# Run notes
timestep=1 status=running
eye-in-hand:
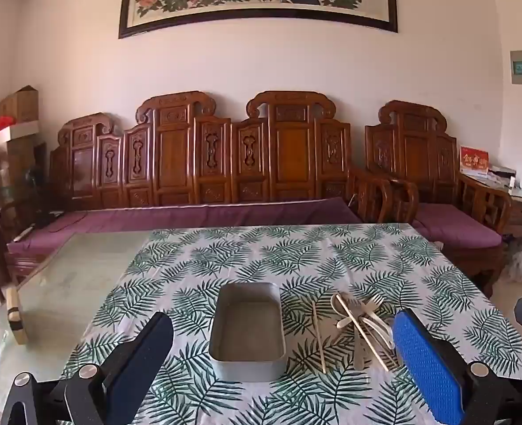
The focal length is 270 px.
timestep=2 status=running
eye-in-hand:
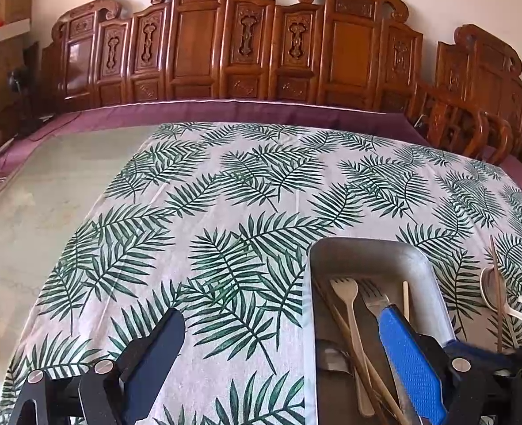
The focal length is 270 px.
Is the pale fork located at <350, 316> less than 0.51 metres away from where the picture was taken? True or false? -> true
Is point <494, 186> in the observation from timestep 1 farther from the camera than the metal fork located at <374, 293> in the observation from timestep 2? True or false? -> true
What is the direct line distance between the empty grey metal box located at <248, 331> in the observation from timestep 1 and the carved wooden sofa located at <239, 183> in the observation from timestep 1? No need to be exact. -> 1.2 metres
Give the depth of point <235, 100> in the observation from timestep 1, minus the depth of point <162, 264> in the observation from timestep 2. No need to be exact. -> 1.3 metres
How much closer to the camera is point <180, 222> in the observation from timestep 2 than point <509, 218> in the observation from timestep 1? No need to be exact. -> 0.7 metres
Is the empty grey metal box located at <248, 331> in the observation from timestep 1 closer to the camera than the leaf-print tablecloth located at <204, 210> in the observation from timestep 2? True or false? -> false
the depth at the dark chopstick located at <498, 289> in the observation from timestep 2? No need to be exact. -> 0.2 metres
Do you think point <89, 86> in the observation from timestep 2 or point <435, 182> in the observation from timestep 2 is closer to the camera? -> point <435, 182> in the observation from timestep 2
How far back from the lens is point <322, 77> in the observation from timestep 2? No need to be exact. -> 1.1 metres
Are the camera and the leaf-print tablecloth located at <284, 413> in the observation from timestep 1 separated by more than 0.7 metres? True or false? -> false
